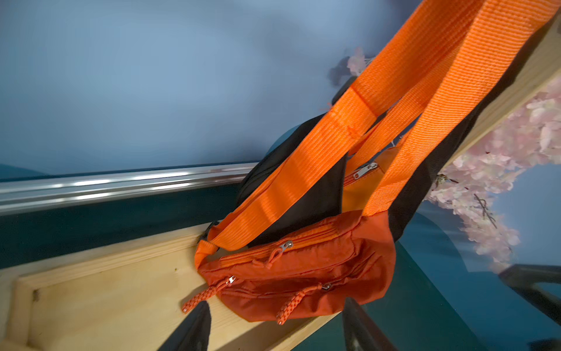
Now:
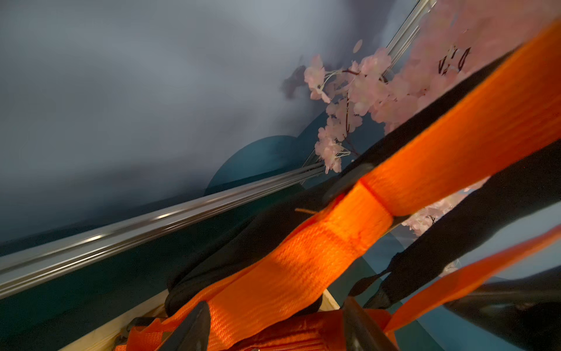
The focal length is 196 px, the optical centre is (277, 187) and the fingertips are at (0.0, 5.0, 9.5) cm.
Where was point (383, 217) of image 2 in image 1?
[367, 113]
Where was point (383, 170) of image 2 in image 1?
[362, 79]
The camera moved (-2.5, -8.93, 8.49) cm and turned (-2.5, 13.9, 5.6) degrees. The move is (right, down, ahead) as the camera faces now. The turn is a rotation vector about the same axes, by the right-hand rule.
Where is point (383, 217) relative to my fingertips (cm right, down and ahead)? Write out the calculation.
Same point in image 1: (367, 113)
Lens distortion: small, but non-square pixels can throw off triangulation
Estimated depth ≈ 10.2 cm
Right of the camera ≈ 5.5 cm
Down from the camera ≈ 1.4 cm
Offset = (right, down, depth) - fingertips = (5.5, 1.4, 10.2) - (0.0, 5.0, 9.5) = (5.5, -3.6, 0.7) cm
Is that point where the fingertips would close? no
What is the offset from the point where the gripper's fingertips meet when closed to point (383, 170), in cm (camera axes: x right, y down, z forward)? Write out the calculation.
Same point in image 1: (362, 79)
Lens distortion: small, but non-square pixels can throw off triangulation
Estimated depth ≈ 9.0 cm
Right of the camera = (x - centre x) * depth / focal length = (383 - 277) * 9.0 / 196 = 4.9 cm
Down from the camera = (y - centre y) * depth / focal length = (170 - 187) * 9.0 / 196 = -0.8 cm
Offset = (right, down, depth) - fingertips = (4.9, -0.8, 9.0) - (0.0, 5.0, 9.5) = (4.9, -5.8, -0.5) cm
Is that point where the fingertips would close? no
